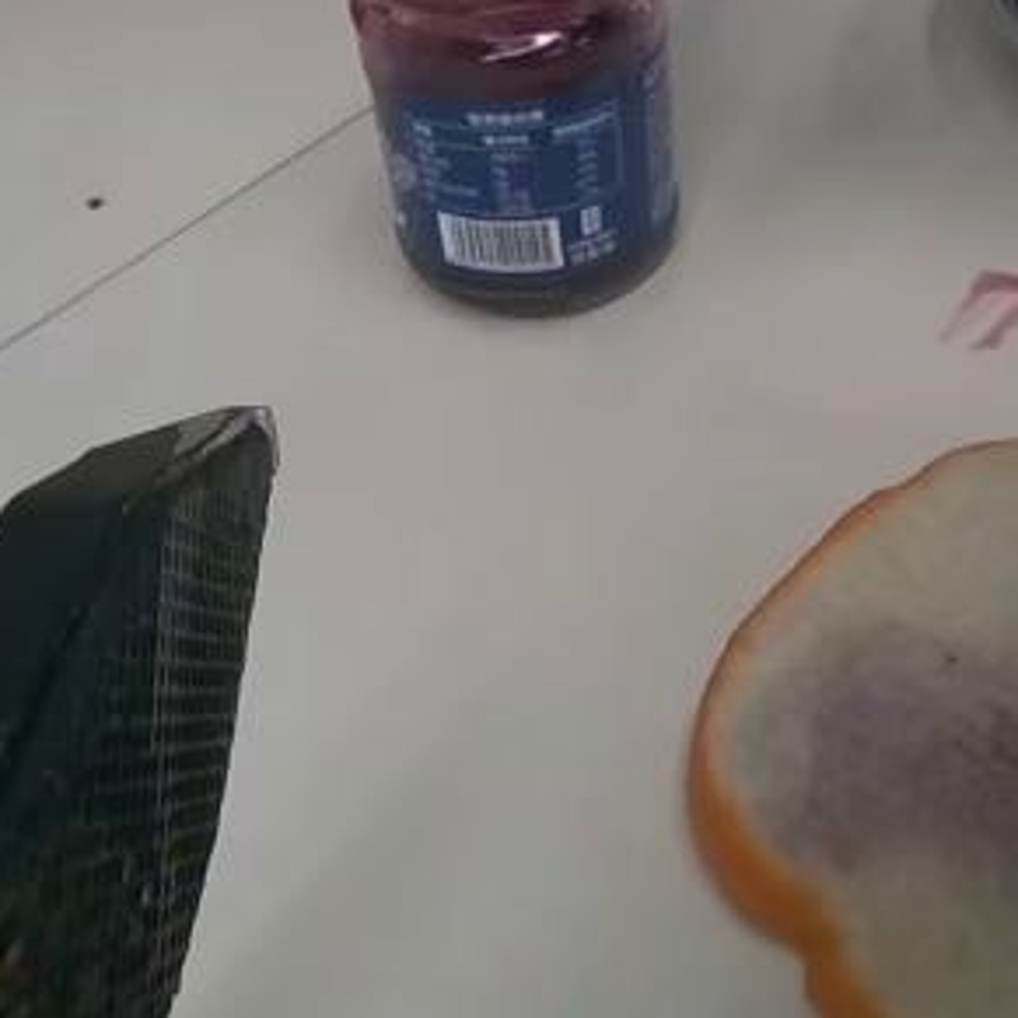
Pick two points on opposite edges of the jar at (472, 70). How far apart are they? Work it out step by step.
Real size ≈ 5.3 cm
Opposite edges: (367, 74), (664, 63)
Size in pixels = sqrt((664 - 367)^2 + (74 - 63)^2) = 297 px
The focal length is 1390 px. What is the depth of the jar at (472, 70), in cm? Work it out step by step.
Distance = focal length * real size / size in pixels = 1390 * 5.3 / 297 = 24.8 cm
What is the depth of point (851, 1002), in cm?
16.7
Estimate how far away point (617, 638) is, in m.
0.217
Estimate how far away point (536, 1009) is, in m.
0.177
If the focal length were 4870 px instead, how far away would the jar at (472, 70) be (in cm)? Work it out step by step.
Distance = focal length * real size / size in pixels = 4870 * 5.3 / 297 = 86.9 cm
